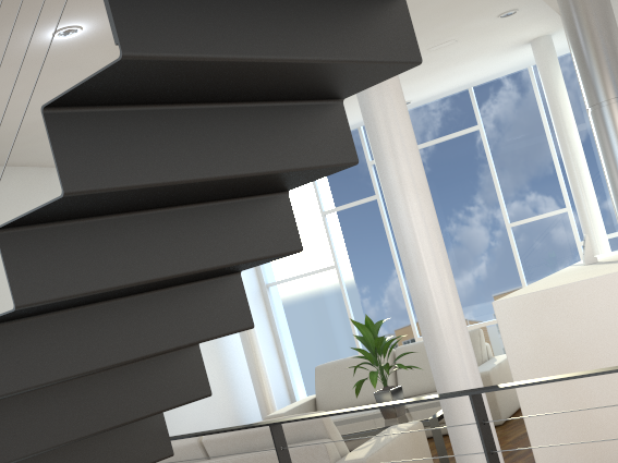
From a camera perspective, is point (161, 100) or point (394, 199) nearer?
point (161, 100)

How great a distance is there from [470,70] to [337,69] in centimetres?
558

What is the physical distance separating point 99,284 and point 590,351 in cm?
222

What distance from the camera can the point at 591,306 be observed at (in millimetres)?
3661

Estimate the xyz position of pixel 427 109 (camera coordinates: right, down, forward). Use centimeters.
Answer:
(100, -103, 846)

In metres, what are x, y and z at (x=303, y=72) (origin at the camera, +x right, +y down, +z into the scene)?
(-0.01, -0.33, 2.06)

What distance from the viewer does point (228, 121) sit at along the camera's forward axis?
2124mm

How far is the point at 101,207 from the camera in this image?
1.99 m

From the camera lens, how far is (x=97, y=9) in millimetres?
3959

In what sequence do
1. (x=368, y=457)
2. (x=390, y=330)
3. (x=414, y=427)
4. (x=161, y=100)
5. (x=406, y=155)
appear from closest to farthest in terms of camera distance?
1. (x=161, y=100)
2. (x=406, y=155)
3. (x=368, y=457)
4. (x=414, y=427)
5. (x=390, y=330)

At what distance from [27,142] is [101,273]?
3.97 m

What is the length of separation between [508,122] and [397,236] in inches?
206

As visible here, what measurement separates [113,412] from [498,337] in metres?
6.09

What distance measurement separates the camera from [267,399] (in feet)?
26.2

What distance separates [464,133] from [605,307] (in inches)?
189

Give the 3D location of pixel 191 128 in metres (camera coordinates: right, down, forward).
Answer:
(-0.25, -0.22, 2.03)

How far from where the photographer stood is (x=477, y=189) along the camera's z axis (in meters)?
8.31

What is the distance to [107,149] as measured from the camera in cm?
184

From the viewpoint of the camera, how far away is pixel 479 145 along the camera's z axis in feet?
27.2

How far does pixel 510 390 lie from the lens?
6.22m

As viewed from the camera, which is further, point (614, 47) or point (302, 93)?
point (614, 47)

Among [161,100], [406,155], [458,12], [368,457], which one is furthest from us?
[458,12]

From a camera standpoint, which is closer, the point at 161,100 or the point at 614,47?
the point at 161,100
